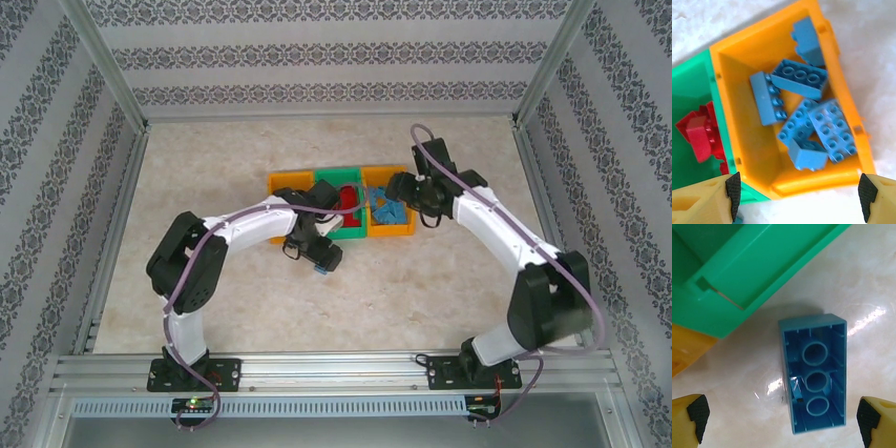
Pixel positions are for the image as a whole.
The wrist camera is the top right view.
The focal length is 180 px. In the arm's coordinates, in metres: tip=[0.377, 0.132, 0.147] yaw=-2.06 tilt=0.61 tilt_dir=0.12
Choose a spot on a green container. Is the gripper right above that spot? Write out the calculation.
Green container: at (676, 98)
Going straight down, the gripper lands at: (835, 151)
Offset right in the image ≈ -0.214 m
Offset up in the image ≈ 0.064 m
Image right, in the arm's axes = (cos(yaw), sin(yaw)) = (cos(-2.06), sin(-2.06)) = (-0.470, -0.883)
Image up, in the arm's axes = (-sin(yaw), cos(yaw)) = (0.883, -0.470)
Move = offset right * image right + offset up * image up = -0.214 * (-0.470, -0.883) + 0.064 * (0.883, -0.470) = (0.157, 0.159) m
Target = tip + move = (0.377, 0.132) + (0.157, 0.159) = (0.534, 0.291) m
Distance to move = sqrt(0.157^2 + 0.159^2) = 0.223 m
Lined up (within 0.02 m)? 0.223 >= 0.02, so no
